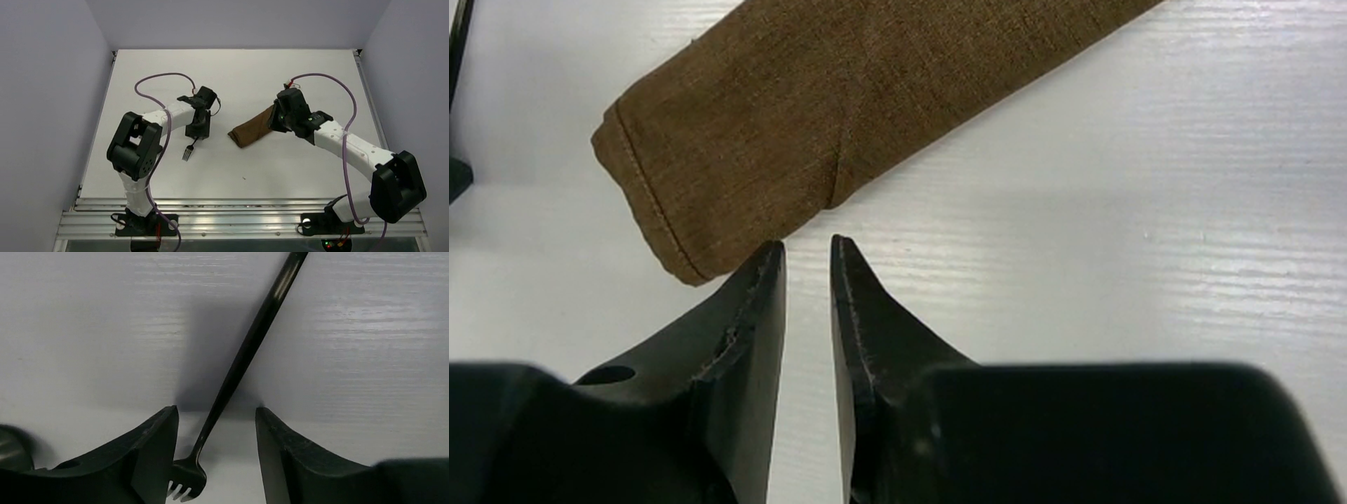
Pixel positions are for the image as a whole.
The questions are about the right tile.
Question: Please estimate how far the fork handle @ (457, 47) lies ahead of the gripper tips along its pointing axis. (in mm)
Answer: 169

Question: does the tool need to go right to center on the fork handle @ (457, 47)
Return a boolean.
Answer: False

